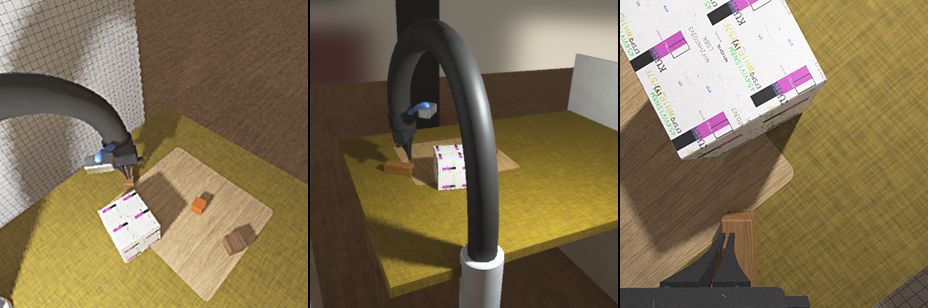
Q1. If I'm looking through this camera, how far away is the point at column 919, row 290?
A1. ~0.34 meters

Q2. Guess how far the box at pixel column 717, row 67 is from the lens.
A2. ~0.11 meters

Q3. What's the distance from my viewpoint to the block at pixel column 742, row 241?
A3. ~0.18 meters

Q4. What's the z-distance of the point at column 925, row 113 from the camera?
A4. ~0.20 meters

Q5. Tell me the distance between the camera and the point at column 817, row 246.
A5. ~0.21 meters

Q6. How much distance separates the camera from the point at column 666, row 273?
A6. ~0.21 meters

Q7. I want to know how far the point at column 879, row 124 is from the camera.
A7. ~0.21 meters

